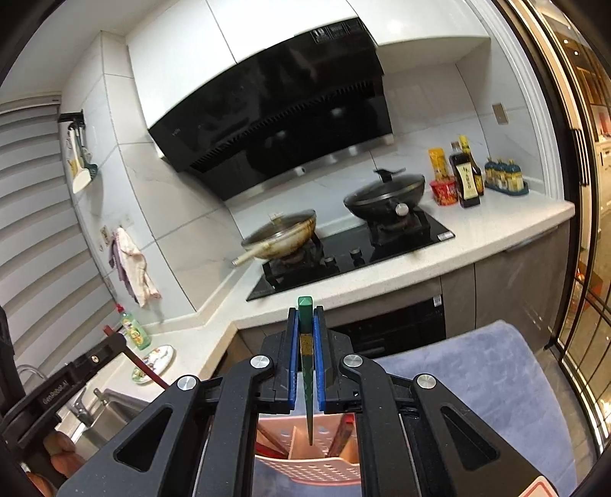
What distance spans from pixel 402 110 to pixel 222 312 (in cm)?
120.0

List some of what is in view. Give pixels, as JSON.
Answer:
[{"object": "green chopstick", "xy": [306, 367]}]

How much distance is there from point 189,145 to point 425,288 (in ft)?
3.19

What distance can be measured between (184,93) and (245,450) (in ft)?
3.23

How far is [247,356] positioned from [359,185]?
896mm

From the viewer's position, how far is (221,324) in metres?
0.75

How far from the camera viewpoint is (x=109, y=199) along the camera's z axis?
65.6 cm

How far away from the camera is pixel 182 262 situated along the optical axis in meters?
0.79

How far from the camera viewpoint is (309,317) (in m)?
0.12

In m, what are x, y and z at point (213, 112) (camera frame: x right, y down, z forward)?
(-0.336, -0.517, 0.687)

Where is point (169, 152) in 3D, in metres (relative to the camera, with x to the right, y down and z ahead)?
(-0.559, -0.425, 0.776)

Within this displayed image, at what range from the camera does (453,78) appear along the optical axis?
0.76m

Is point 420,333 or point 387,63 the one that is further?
point 387,63

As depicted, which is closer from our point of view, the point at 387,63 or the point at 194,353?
the point at 194,353

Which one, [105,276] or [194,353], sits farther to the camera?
[105,276]

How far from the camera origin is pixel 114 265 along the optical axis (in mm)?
778

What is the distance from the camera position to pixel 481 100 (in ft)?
2.33

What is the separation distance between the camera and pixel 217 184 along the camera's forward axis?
1.04 m
